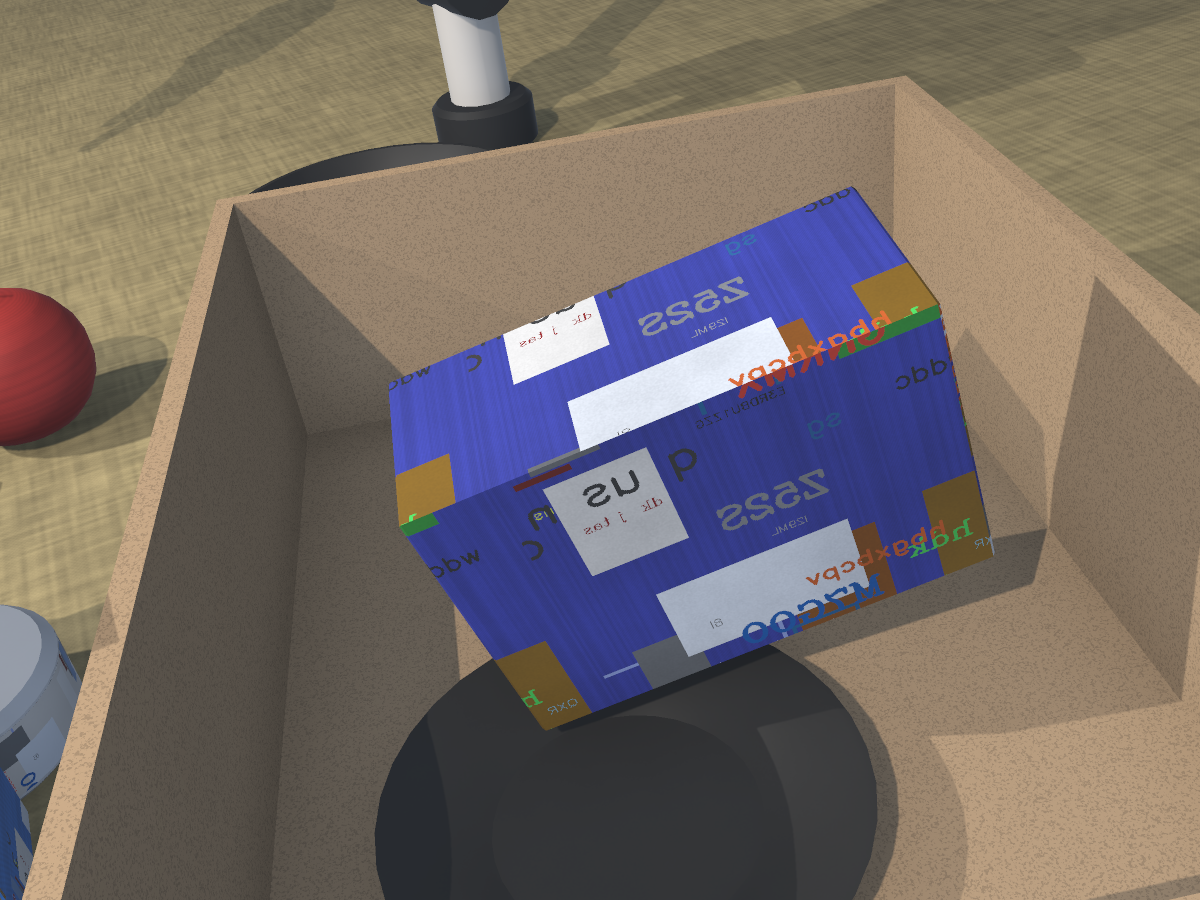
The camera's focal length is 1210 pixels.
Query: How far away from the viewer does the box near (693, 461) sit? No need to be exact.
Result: about 32 centimeters
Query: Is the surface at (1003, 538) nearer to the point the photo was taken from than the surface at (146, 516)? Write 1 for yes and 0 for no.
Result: 0
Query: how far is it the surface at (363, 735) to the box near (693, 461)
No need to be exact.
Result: about 16 centimeters
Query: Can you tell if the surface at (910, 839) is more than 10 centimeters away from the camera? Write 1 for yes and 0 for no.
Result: 1
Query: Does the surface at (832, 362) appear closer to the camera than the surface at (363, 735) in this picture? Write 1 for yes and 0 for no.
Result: 1
